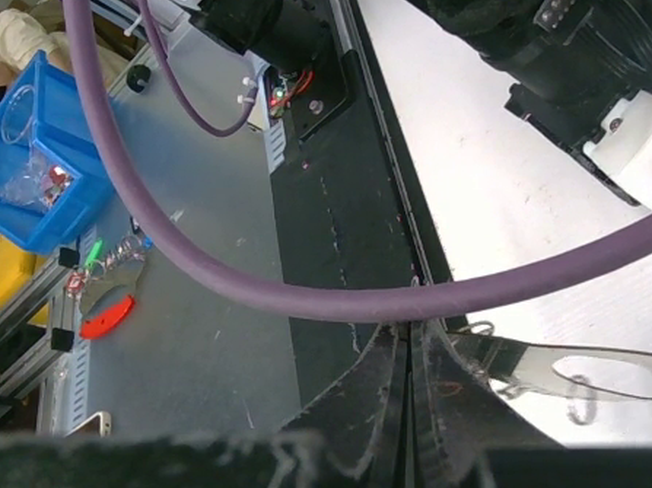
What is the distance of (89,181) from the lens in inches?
33.60

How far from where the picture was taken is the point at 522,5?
0.631 ft

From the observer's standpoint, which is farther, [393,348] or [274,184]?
[274,184]

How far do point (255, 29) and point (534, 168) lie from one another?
0.309 metres

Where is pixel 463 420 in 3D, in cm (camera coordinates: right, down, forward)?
(1.9, 2.4, 8.3)

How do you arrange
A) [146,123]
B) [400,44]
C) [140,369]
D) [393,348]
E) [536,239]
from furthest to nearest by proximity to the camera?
[146,123] > [140,369] > [400,44] > [536,239] > [393,348]

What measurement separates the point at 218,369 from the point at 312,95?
0.877 ft

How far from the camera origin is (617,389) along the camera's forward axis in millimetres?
311

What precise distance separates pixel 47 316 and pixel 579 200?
769 mm

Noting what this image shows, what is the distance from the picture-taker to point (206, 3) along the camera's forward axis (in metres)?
0.567

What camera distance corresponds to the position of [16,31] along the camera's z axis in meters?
2.504

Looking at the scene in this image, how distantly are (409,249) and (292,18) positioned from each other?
0.275 metres

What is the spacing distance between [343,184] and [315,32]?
172mm

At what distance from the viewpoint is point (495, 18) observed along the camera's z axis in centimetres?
20.5

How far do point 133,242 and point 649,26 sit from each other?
666mm

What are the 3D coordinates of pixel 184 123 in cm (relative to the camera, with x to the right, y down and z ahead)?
(-16.8, -14.7, 80.0)

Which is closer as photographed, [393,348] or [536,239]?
[393,348]

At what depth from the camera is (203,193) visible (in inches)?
27.92

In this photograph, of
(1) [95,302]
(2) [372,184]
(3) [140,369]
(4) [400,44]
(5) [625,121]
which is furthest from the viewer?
(1) [95,302]

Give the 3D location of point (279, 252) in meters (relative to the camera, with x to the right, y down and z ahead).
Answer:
(-0.039, 0.008, 0.569)

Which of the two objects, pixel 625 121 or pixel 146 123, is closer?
pixel 625 121

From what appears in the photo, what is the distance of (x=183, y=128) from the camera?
79.9 centimetres

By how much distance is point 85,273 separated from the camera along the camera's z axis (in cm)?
85.5
